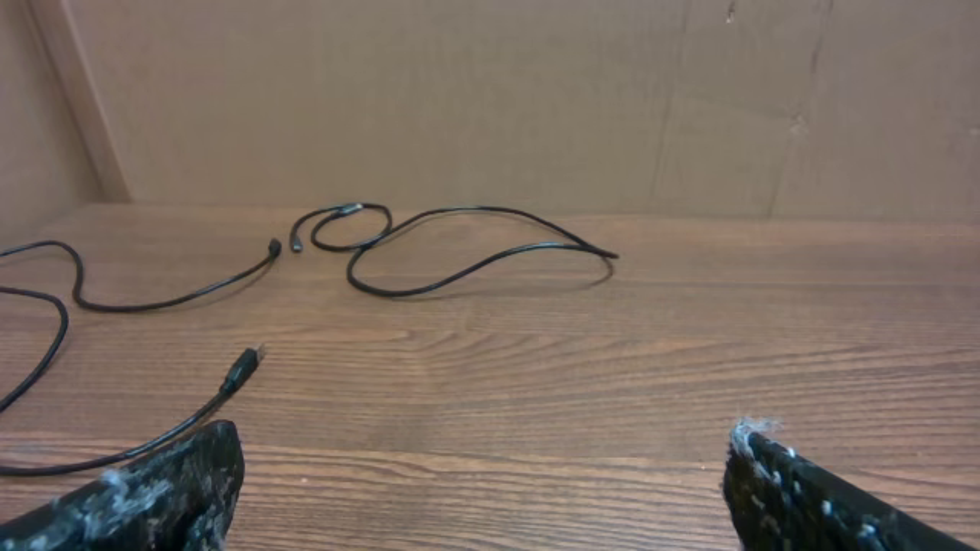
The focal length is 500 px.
required lateral move for the small connector at x=247, y=365 = left
camera-to-small connector at x=247, y=365 distance (cm) = 36
